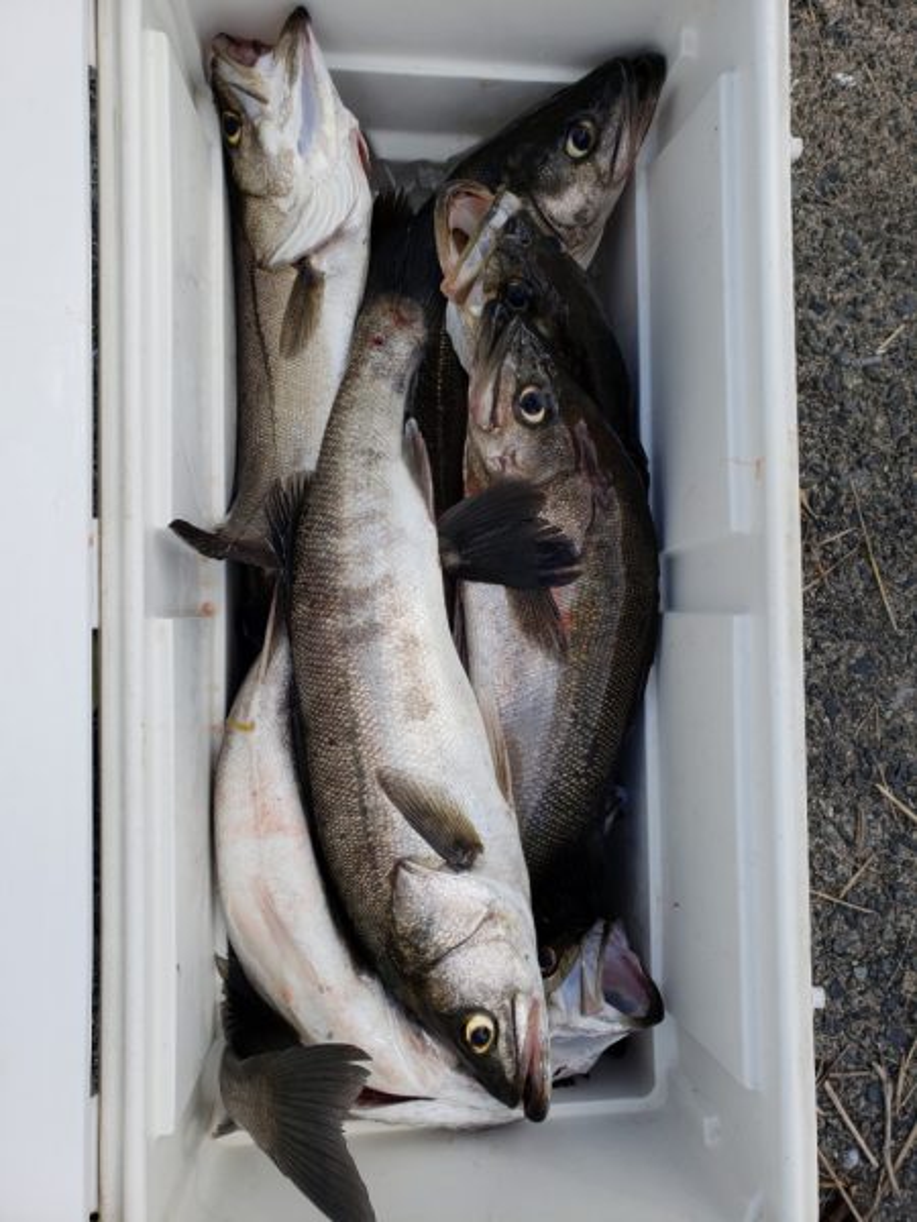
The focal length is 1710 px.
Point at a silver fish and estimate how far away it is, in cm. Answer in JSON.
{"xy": [571, 626], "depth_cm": 113.5}
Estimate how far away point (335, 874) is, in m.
1.109
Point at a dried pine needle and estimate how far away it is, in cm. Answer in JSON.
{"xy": [873, 559], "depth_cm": 137.0}
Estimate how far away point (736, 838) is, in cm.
105.2
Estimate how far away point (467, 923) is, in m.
1.069
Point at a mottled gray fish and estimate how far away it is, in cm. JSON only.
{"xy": [406, 724], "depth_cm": 108.3}
